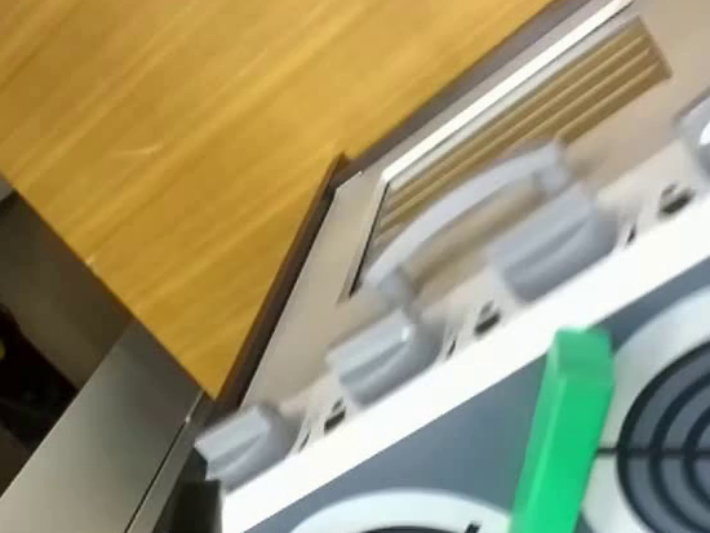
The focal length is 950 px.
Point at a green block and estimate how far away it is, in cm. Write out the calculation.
Location: (555, 487)
Endpoints: (520, 468), (587, 484)
Span in pixels = sqrt((587 - 520)^2 + (484 - 468)^2) = 69 px
Real span ≈ 1.9 cm
Depth = focal length * real span / span in pixels = 950 * 1.9 / 69 = 26.2 cm
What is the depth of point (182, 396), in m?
1.081
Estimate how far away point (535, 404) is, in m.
0.288
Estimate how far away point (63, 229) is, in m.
0.877
